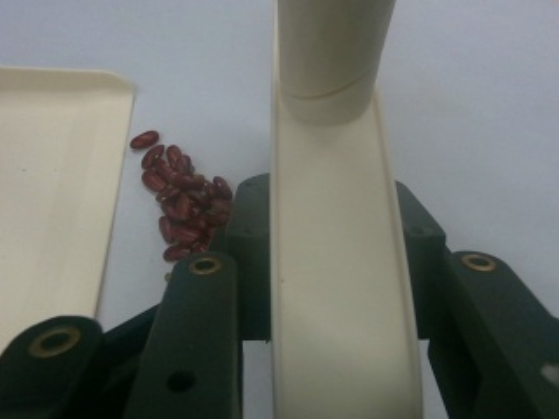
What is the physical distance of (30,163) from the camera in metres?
0.21

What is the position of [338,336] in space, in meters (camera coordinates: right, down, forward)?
(0.011, 0.023, 0.068)

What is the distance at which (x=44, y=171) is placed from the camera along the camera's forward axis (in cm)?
20.7

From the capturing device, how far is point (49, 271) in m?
0.18

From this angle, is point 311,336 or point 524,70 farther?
point 524,70

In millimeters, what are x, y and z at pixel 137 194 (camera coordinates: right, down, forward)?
(-73, -8, 196)

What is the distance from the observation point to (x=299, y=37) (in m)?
0.07

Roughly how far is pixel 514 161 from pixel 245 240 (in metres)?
0.17

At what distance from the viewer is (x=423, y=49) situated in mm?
240

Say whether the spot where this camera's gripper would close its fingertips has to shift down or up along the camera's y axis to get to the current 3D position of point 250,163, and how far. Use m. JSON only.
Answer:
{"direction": "up", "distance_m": 0.031}

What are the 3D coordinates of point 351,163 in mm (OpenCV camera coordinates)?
(16, -10, 84)

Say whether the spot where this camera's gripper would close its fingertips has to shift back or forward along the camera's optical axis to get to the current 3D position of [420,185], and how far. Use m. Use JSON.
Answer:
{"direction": "forward", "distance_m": 0.077}

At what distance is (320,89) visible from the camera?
0.08 metres

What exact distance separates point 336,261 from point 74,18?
29.6cm

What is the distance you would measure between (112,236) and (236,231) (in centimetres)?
12.4

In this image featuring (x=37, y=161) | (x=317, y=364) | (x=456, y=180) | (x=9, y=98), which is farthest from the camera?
(x=9, y=98)

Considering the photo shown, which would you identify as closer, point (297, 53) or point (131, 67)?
point (297, 53)

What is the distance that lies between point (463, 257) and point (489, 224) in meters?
0.12

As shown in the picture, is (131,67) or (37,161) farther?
(131,67)

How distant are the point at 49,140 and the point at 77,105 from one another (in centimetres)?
2.8

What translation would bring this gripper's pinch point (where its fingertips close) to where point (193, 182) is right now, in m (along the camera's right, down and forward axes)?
(-0.056, -0.020, 0.081)

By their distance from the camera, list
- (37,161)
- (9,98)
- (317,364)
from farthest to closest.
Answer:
(9,98) > (37,161) > (317,364)

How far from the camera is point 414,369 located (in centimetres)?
6.5

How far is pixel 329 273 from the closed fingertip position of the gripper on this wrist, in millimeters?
39

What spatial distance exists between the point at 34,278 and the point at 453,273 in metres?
0.18

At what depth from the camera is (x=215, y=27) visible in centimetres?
26.2

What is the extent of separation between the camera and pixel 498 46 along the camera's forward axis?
0.24m
